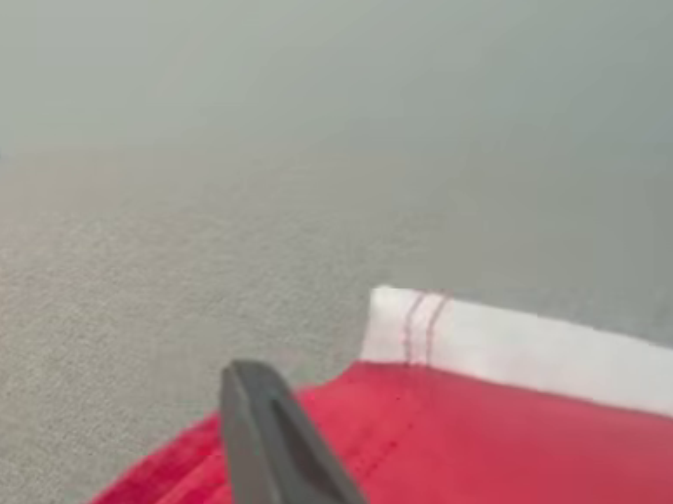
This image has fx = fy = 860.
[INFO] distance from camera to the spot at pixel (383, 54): 75.7 centimeters
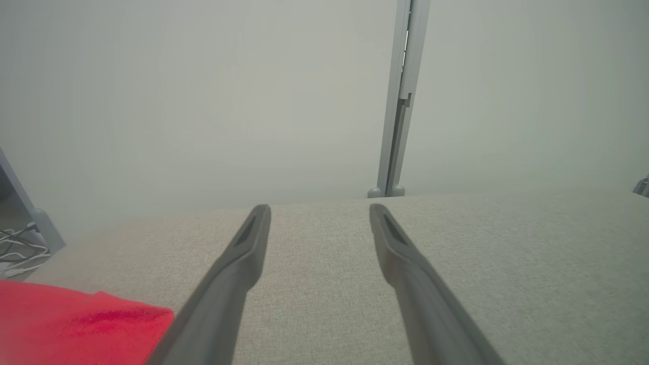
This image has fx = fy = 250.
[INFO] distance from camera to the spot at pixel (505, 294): 24.2 centimeters
